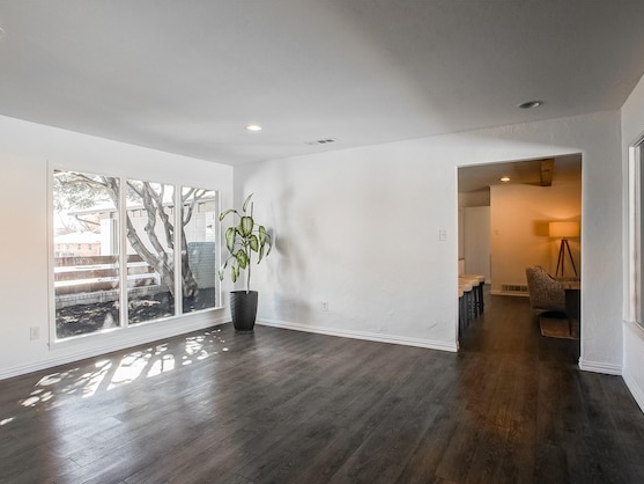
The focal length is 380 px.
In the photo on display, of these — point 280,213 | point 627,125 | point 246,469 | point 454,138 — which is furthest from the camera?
point 280,213

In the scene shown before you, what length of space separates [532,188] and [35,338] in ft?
28.8

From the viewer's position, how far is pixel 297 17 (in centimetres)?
199

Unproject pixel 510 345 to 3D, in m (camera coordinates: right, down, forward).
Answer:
(2.15, 1.18, 4.44)

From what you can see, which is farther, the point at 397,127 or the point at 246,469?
the point at 397,127

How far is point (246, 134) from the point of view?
413 centimetres

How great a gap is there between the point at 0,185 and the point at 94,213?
0.89 m

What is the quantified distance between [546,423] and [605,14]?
243 cm

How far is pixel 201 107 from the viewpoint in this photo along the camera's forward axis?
3238mm

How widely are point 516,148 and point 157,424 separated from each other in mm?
4013

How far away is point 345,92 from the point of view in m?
3.00

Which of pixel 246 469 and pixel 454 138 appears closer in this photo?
pixel 246 469

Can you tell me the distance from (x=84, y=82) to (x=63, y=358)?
9.02ft

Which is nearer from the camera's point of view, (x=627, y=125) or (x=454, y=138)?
(x=627, y=125)

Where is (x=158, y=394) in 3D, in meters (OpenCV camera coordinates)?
(-1.31, 1.22, 3.02)

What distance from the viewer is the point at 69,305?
12.8 feet

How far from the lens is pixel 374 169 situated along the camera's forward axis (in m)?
4.72

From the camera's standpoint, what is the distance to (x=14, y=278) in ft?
11.4

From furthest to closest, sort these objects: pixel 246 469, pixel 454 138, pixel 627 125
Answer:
pixel 454 138 > pixel 627 125 > pixel 246 469

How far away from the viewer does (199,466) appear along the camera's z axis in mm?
2058

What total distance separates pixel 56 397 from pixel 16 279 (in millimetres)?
1280

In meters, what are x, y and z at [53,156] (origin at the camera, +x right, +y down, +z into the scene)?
(-2.70, -0.85, 3.73)

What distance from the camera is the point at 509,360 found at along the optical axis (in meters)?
3.89
